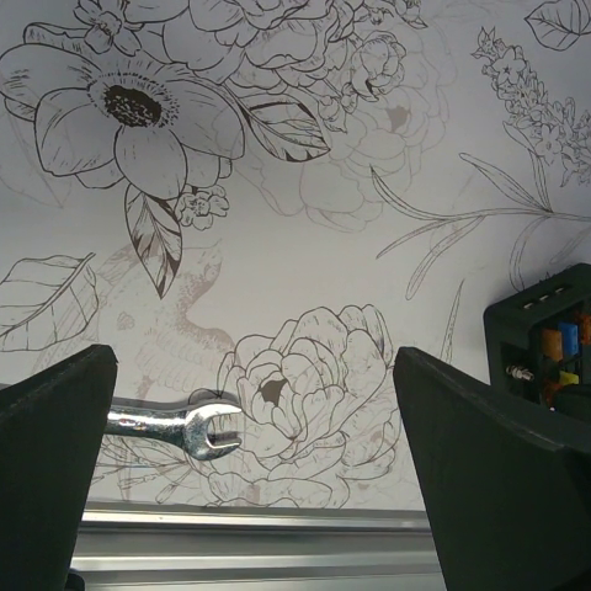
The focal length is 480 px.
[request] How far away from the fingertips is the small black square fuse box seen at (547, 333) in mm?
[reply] 217
